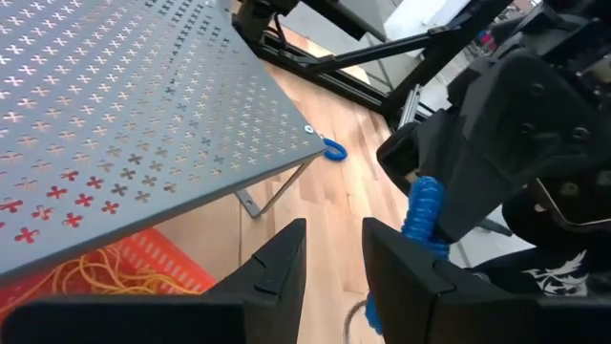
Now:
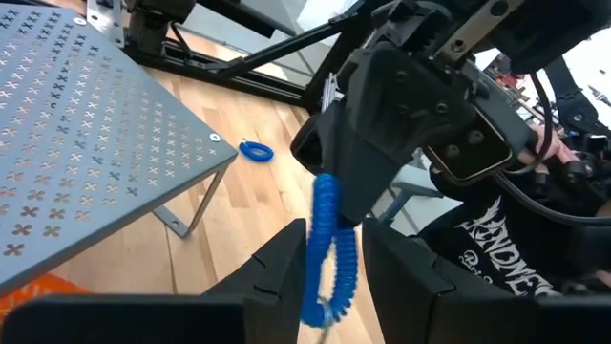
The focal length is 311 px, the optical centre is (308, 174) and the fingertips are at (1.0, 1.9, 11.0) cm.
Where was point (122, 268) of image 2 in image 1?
[197, 233]
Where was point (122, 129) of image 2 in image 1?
[215, 109]
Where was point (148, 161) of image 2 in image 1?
[234, 145]
